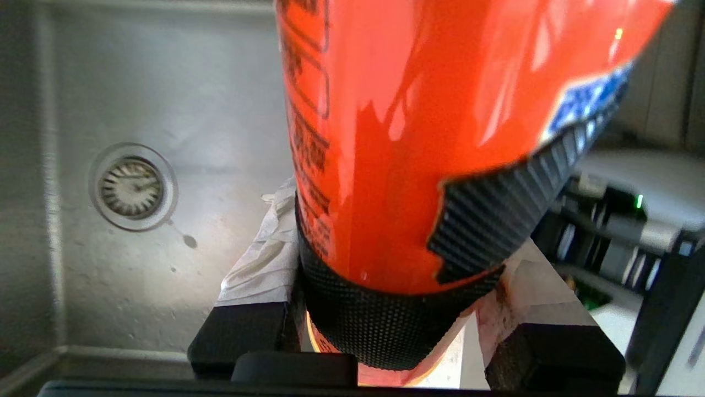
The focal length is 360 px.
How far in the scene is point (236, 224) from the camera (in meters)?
0.480

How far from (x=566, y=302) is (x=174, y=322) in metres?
0.526

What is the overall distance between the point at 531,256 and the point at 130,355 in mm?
566

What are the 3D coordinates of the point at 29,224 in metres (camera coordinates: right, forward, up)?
(-0.403, 0.442, -0.026)

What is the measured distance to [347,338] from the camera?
3.85 inches

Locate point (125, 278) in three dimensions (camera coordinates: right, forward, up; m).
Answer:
(-0.309, 0.483, -0.103)

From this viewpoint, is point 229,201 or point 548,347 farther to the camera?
point 229,201

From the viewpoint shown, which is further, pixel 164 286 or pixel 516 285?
pixel 164 286

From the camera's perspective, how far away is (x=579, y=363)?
2.88 inches

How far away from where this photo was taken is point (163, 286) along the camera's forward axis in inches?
19.19

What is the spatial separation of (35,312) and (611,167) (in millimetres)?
1147

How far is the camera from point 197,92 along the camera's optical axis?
0.462 m

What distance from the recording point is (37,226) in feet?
1.477

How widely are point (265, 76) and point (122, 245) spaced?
294 millimetres

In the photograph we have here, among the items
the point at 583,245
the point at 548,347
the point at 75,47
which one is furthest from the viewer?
the point at 583,245

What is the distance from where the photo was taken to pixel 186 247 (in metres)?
0.482

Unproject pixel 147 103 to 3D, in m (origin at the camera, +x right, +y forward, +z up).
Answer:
(-0.265, 0.459, 0.129)

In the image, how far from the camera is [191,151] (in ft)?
1.535

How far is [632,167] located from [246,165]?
2.968 ft

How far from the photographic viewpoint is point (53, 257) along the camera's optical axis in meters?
0.470

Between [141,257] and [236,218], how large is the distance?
14.0 centimetres

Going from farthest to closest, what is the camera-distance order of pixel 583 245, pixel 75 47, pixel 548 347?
pixel 583 245 > pixel 75 47 > pixel 548 347
